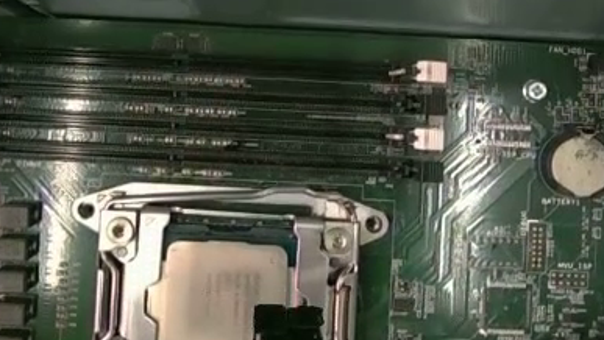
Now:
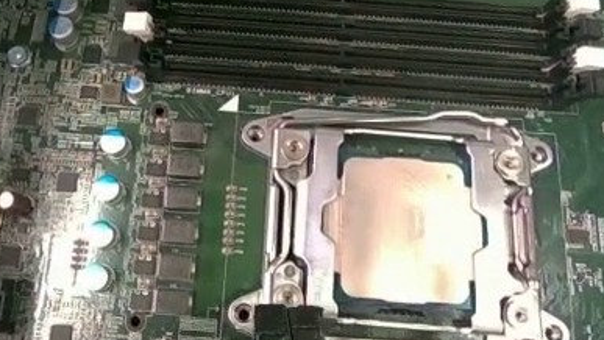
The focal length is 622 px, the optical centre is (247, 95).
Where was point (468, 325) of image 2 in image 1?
out of view
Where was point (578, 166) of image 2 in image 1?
[414, 233]
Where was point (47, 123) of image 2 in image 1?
out of view
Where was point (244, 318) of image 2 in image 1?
out of view
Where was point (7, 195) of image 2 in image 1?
out of view
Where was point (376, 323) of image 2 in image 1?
out of view
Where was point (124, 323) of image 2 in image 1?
out of view
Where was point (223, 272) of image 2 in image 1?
out of view
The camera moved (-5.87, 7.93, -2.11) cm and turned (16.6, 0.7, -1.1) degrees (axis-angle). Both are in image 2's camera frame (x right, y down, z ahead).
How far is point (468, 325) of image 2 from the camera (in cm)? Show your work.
Same point in image 1: out of view, so can't triangulate
Depth by eye ≈ 18.1 cm
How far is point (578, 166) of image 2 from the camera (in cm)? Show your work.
Same point in image 1: (414, 233)
Lens distortion: small
With the camera's turn undone = (414, 233) rotated by (-16.6, -0.7, 1.1) degrees = (420, 444)
Shift in y = 444 − 166 = 278 px
Pixels from centre = 444 − 95 = 349 px
Depth = (focal length × move down − pixels from centre × move ahead) / shift = (622 × 7.93 − 349 × (-2.11)) / 278 = (4932.46 − (-736.39)) / 278 = 5668.85 / 278 = 20.4 cm
